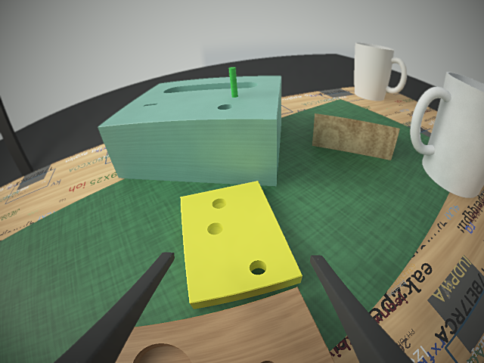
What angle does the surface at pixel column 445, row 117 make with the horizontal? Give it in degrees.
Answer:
90°.
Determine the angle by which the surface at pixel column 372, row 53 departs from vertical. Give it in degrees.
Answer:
1°.
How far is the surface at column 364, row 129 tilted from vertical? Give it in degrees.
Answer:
0°.
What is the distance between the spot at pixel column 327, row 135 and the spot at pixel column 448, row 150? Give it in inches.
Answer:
4.9 inches.
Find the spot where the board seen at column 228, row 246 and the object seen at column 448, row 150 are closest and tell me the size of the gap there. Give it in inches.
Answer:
5.8 inches.
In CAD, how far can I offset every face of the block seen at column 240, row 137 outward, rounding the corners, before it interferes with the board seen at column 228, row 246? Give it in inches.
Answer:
0.2 inches.
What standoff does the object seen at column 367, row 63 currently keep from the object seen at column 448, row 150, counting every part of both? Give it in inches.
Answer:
6.2 inches.
